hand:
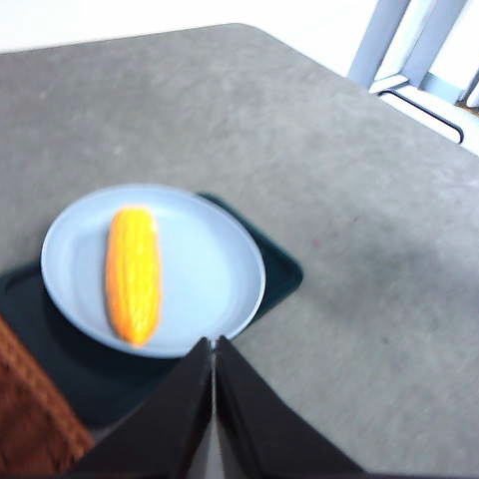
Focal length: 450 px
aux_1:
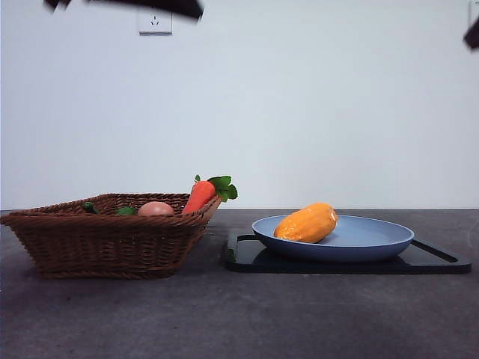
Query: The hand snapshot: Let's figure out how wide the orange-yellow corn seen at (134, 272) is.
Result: 0.047m
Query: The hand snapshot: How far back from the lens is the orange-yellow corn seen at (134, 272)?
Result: 0.380m
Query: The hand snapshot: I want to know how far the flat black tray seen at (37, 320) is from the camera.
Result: 0.371m
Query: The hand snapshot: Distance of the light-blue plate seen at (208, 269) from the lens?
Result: 0.454m
